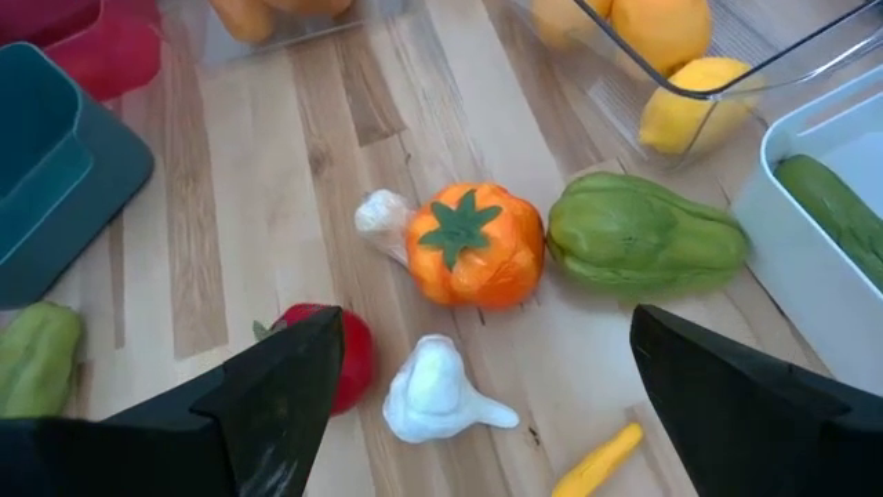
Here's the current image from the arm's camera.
Prompt: A speaker who always confuses left and right asks for 'the right one' of the green squash and the orange pumpkin in this picture. Which do they actually want, the green squash or the orange pumpkin?
Response: the orange pumpkin

Prompt: Moving the center of a region of interest from the green squash over to the orange pumpkin, is the horizontal move to the left or right?
Response: left

